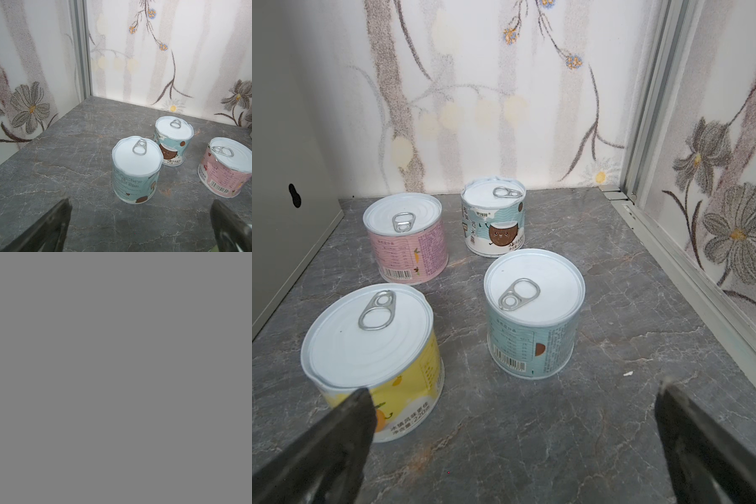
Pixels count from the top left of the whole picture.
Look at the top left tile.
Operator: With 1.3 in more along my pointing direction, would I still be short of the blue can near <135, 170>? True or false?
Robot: true
